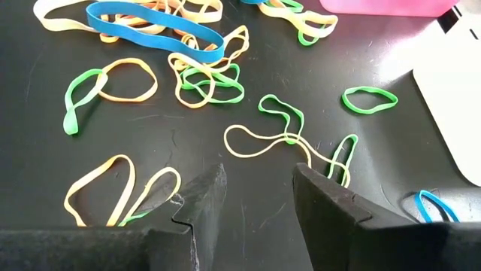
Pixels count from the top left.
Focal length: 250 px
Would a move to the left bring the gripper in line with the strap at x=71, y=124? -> yes
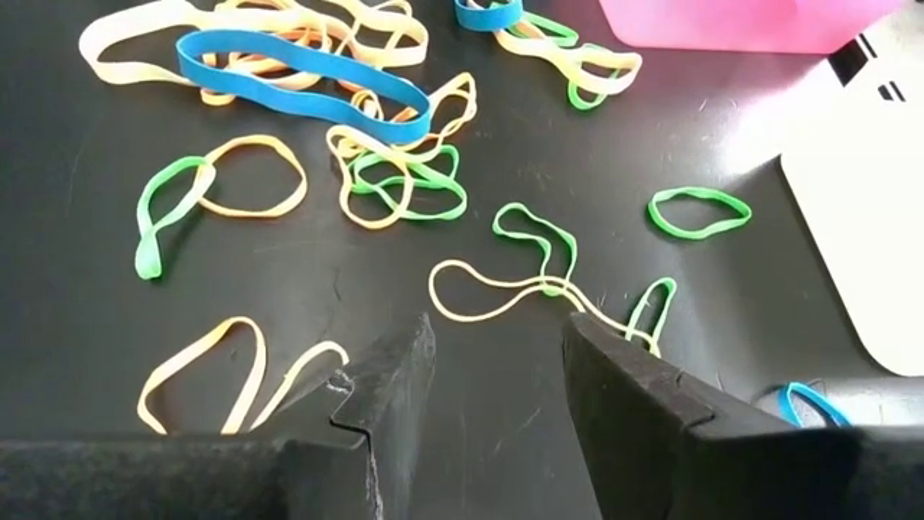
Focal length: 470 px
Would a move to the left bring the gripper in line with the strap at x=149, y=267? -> yes
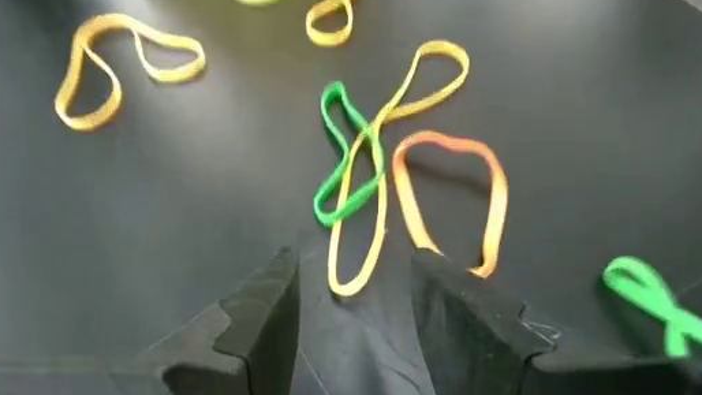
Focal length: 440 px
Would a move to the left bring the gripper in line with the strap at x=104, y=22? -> yes
